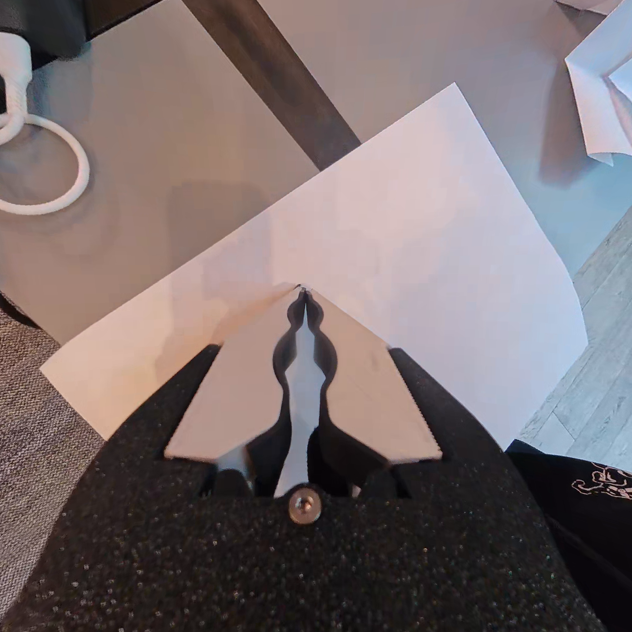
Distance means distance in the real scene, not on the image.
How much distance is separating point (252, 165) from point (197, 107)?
0.037m

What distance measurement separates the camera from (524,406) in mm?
192

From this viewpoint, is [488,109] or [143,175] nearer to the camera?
[143,175]

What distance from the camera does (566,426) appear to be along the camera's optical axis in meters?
1.119

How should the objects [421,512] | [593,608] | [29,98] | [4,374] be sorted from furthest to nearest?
[4,374]
[593,608]
[29,98]
[421,512]

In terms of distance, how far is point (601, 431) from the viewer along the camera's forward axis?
116.9 cm

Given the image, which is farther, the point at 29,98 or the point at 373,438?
the point at 29,98

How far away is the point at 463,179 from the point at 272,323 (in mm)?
161

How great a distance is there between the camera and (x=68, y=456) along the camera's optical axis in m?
0.671

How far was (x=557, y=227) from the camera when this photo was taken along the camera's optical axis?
0.207m

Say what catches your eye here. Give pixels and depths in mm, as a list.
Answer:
- flat sheet [412, 247]: 174 mm

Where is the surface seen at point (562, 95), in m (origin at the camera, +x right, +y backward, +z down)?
(0.174, -0.214, -0.156)

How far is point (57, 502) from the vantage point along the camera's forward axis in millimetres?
660

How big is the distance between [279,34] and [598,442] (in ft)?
5.440

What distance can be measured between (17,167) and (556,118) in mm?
319

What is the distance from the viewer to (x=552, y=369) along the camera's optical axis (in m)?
0.200

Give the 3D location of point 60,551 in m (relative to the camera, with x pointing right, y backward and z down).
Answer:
(-0.044, -0.047, 0.040)

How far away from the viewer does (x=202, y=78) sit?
14.5cm
